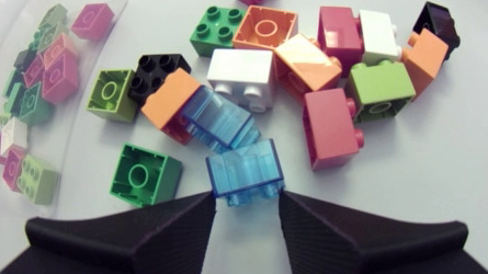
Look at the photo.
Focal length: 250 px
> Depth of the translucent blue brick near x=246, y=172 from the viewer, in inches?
About 4.2 in
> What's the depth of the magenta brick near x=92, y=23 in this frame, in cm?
About 17.1 cm
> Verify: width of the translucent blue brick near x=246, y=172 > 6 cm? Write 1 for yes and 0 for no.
0
